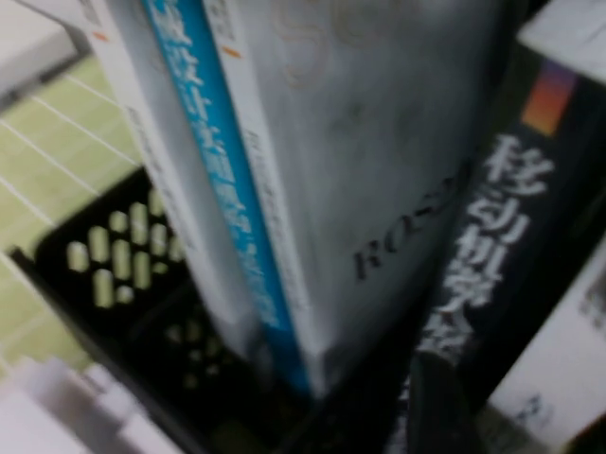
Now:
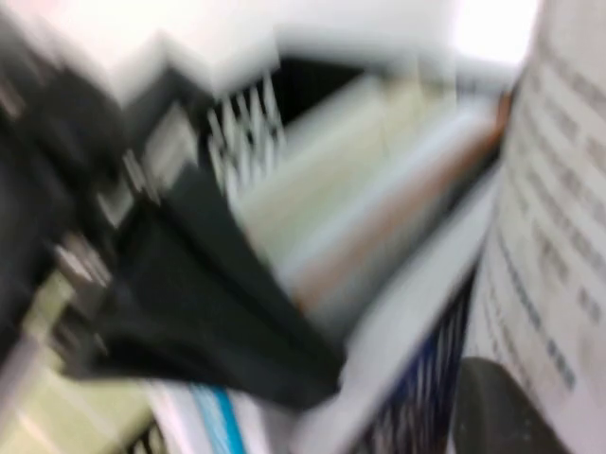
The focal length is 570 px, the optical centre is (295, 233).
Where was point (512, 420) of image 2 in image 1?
on the gripper
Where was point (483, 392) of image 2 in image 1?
on the gripper
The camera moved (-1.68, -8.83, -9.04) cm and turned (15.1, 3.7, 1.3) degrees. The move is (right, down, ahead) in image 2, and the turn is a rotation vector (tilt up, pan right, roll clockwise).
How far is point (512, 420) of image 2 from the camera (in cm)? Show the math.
Same point in image 1: it moves with the camera, so can't triangulate
Estimated depth ≈ 8.5 cm
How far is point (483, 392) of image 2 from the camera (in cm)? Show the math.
Same point in image 1: it moves with the camera, so can't triangulate
Estimated depth ≈ 9.5 cm
